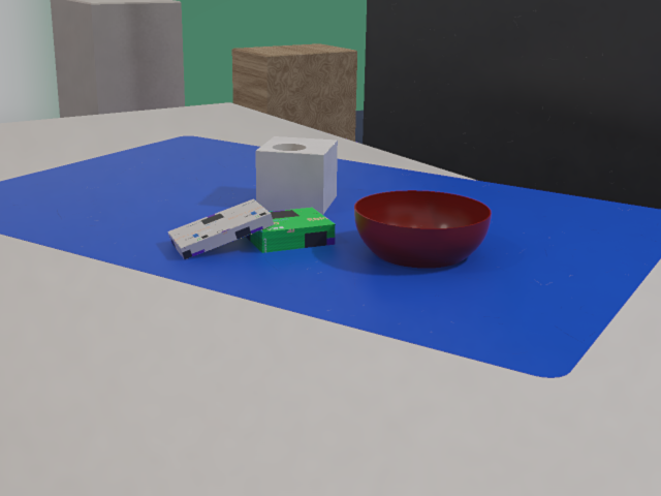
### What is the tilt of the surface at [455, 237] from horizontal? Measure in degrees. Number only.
84

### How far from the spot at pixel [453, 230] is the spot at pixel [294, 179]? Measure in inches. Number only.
8

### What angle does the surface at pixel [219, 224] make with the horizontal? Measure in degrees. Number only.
16

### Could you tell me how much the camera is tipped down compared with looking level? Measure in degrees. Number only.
19

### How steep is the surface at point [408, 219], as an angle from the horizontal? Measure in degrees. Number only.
58

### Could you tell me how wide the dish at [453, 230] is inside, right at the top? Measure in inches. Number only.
4

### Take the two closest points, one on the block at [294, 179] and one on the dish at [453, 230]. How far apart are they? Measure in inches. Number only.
3

